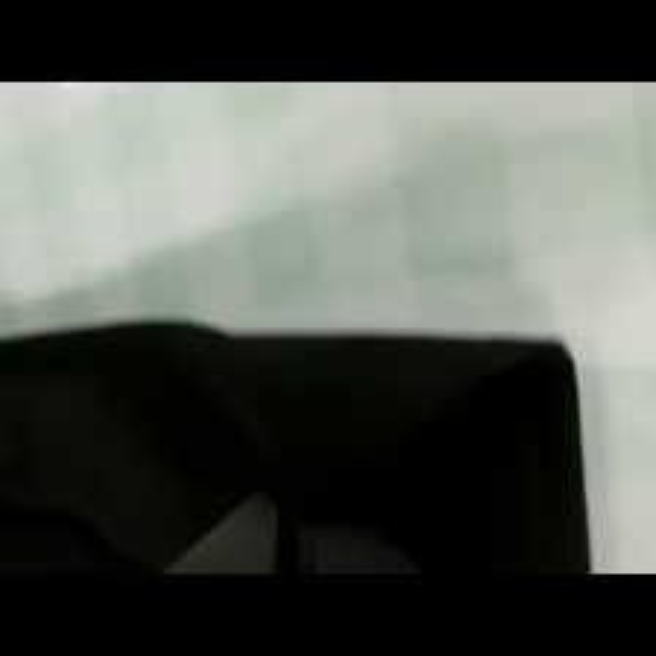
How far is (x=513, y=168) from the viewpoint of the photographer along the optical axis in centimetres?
22.5

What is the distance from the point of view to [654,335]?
0.683ft

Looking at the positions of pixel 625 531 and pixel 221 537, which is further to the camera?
pixel 625 531

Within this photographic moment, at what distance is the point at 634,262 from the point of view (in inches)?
8.19

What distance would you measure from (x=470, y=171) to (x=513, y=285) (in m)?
0.043

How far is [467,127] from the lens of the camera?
0.761 feet

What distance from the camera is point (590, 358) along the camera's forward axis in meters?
0.221

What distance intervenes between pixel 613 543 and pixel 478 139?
0.144 m

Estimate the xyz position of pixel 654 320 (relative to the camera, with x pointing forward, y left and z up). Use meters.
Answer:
(0.207, -0.114, 0.013)

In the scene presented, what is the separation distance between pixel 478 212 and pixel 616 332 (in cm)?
6.1

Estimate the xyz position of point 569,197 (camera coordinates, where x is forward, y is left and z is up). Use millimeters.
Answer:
(216, -91, 54)

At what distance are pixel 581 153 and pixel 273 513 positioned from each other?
149 mm

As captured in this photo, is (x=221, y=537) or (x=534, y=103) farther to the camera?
(x=534, y=103)

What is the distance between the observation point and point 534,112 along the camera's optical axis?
218 mm

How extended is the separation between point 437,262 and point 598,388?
0.070 m

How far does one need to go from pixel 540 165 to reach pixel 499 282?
4.0 cm

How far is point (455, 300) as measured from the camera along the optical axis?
0.244m

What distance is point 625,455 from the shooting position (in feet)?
0.720

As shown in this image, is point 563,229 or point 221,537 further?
point 563,229

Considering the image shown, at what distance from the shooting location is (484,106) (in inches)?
8.95

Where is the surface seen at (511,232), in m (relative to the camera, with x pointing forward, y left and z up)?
(0.229, -0.077, 0.045)
